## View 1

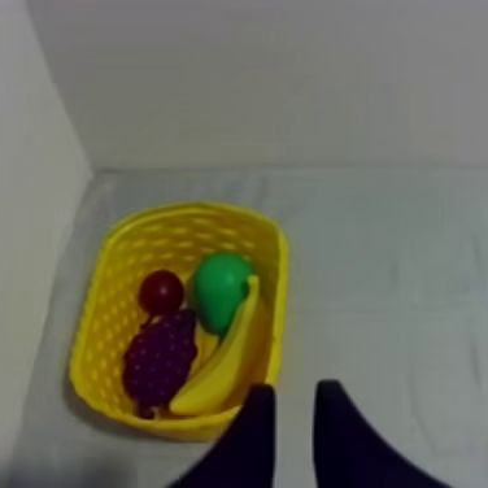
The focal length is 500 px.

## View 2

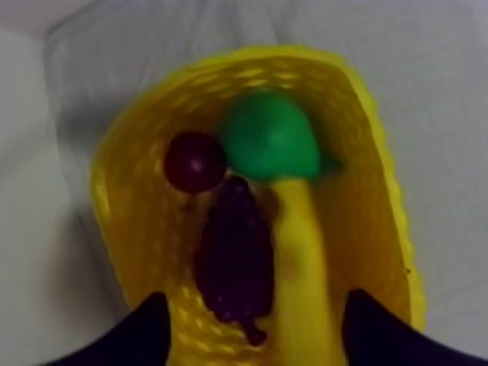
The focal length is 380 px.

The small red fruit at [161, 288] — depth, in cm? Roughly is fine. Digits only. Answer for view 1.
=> 53
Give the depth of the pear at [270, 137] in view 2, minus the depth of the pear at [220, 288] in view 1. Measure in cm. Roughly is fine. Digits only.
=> -26
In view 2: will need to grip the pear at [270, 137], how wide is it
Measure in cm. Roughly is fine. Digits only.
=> 7
